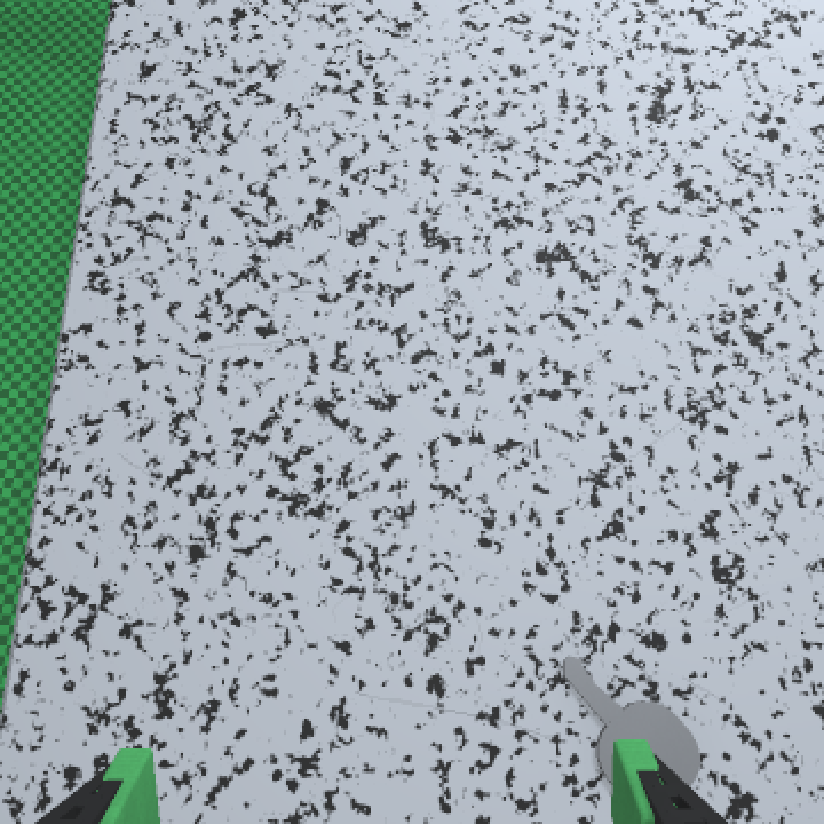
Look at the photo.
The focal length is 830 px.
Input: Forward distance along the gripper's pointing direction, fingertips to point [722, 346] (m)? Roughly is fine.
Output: Something like 0.14m.
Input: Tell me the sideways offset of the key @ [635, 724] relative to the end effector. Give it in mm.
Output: About 65mm to the right, I think.
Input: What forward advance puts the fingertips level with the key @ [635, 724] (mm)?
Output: Around 75mm forward.
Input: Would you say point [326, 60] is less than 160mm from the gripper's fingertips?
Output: nope
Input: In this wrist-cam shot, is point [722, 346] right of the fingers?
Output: yep
